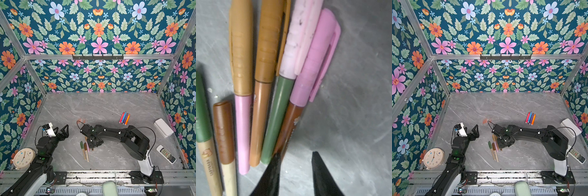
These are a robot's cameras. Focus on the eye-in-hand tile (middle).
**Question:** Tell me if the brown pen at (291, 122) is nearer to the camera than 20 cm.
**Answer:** Yes

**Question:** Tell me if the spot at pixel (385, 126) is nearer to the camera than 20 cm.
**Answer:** Yes

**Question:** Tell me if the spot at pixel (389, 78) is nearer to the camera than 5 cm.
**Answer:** No

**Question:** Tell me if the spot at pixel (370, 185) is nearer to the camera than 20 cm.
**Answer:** Yes

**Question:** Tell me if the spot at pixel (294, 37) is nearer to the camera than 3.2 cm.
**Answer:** No

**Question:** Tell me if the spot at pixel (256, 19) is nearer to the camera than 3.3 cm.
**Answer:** No

